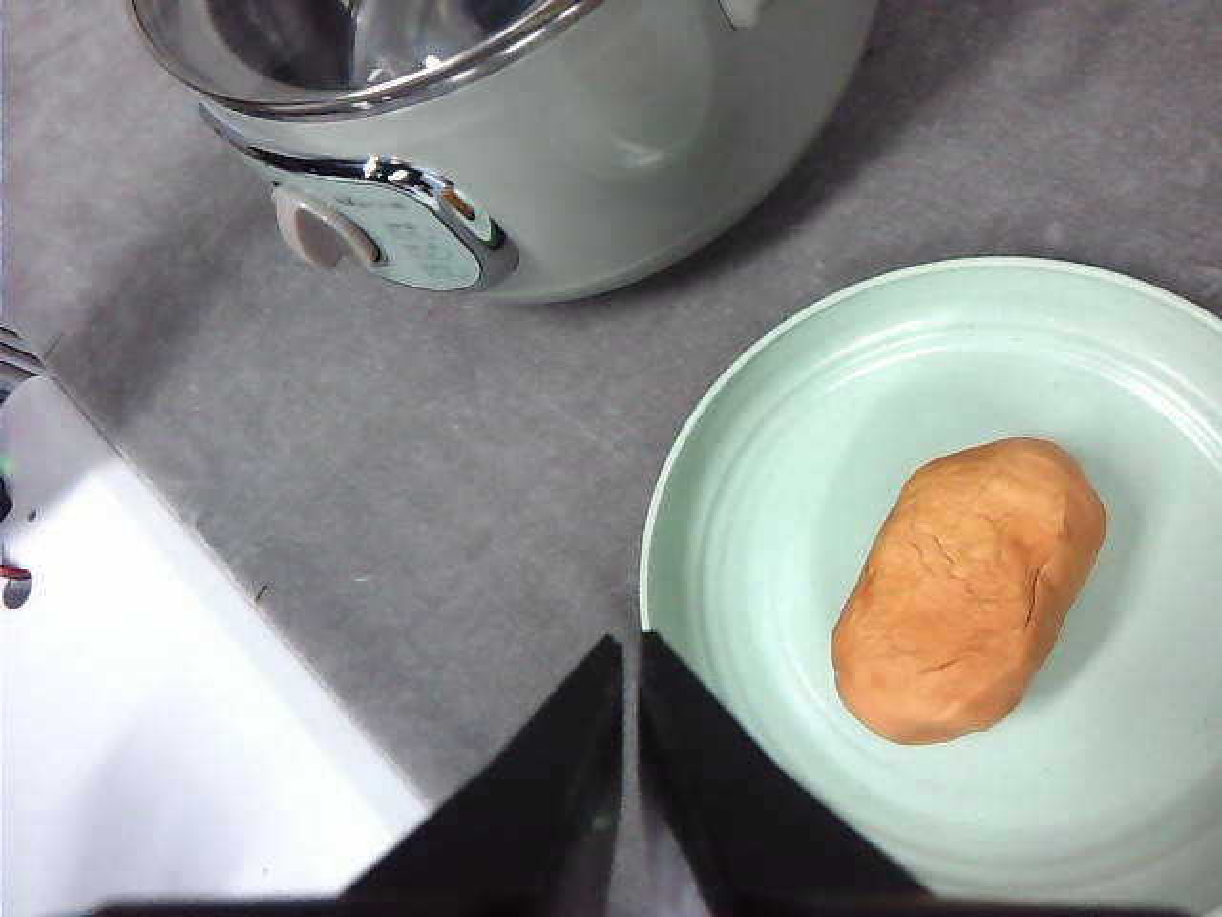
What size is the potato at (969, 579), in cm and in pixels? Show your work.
Actual span ~ 8.9 cm
Edges: (891, 737), (1040, 440)
Span in the image = sqrt((1040 - 891)**2 + (737 - 440)**2) = 332 px
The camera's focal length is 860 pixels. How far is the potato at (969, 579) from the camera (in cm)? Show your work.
Depth = focal length * actual span / span in the image = 860 * 8.9 / 332 = 23.1 cm
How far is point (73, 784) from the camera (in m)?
0.380
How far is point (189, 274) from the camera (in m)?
0.448
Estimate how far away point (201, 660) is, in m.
0.374
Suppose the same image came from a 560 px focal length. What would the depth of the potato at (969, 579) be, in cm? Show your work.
Depth = focal length * actual span / span in the image = 560 * 8.9 / 332 = 15.0 cm
